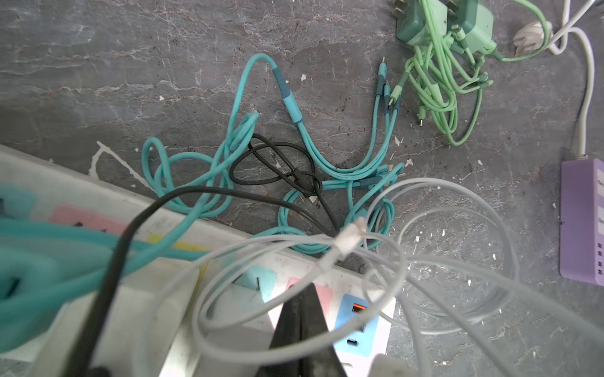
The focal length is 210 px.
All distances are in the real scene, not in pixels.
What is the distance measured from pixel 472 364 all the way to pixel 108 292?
1.055 feet

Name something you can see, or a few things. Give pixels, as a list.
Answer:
- thin black cable (277,153)

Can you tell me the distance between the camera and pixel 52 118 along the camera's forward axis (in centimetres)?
12.8

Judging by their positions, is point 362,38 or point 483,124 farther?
point 483,124

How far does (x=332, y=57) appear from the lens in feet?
0.656

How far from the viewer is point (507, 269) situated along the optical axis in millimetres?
254

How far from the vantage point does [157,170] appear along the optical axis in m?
0.135

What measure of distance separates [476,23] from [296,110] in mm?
242

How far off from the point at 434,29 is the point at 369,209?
0.564 ft

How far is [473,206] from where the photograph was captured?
24.5 centimetres

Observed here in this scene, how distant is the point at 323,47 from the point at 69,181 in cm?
20.2

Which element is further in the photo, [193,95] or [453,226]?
[453,226]

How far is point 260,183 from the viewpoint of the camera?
0.540 feet

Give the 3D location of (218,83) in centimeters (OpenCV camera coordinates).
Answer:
(-6.4, -6.9, 16.3)

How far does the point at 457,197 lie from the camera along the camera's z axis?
0.238m

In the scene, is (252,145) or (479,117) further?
(479,117)

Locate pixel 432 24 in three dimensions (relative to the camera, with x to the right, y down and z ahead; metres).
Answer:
(0.124, -0.137, 0.201)

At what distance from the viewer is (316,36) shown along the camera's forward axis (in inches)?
7.72
